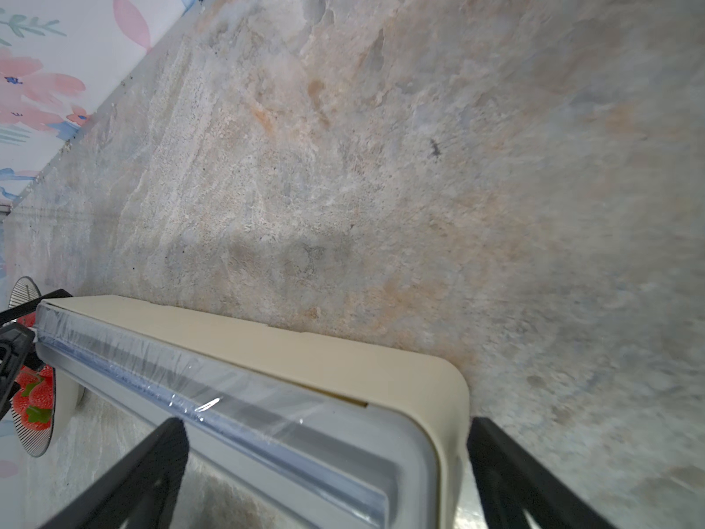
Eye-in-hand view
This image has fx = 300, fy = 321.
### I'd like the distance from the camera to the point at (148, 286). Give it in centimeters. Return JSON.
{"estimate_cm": 27.1}

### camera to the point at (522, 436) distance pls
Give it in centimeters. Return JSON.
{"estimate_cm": 13.0}

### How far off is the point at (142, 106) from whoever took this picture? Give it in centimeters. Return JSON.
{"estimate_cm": 27.3}

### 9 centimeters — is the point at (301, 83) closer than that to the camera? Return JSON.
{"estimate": false}

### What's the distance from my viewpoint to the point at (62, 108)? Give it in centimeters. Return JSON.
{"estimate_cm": 34.5}

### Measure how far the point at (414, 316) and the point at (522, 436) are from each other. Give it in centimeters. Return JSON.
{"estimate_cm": 6.3}

